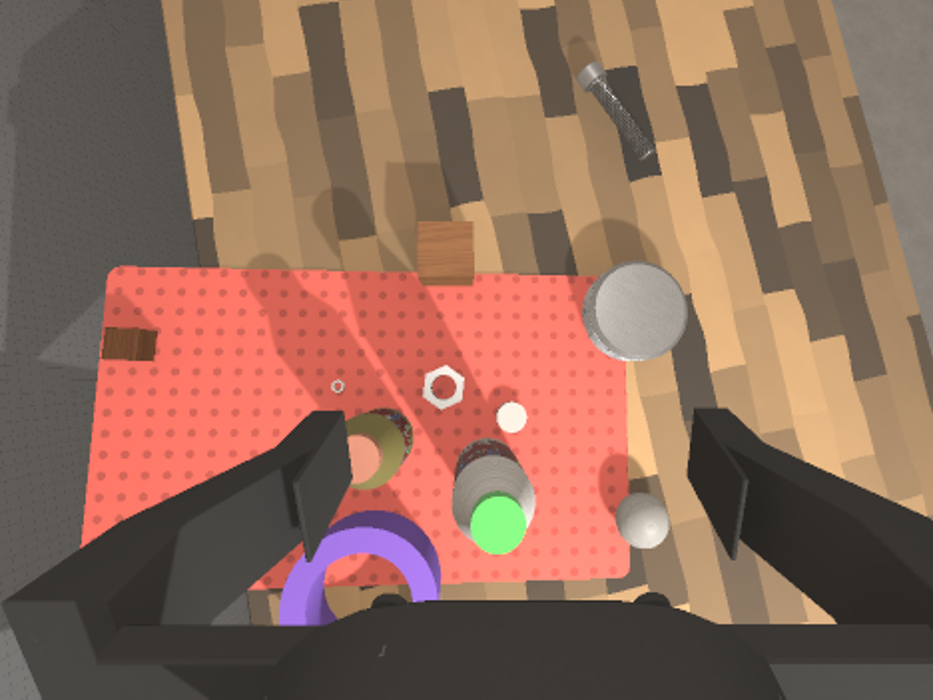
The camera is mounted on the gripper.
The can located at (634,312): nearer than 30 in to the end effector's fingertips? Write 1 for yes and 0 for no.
1
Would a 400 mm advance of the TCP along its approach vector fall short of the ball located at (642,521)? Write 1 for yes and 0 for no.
0
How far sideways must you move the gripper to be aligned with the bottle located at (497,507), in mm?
Left by 10 mm
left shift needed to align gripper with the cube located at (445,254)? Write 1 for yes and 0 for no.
1
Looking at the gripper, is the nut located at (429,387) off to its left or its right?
Left
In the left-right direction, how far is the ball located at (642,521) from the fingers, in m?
Right by 0.10 m
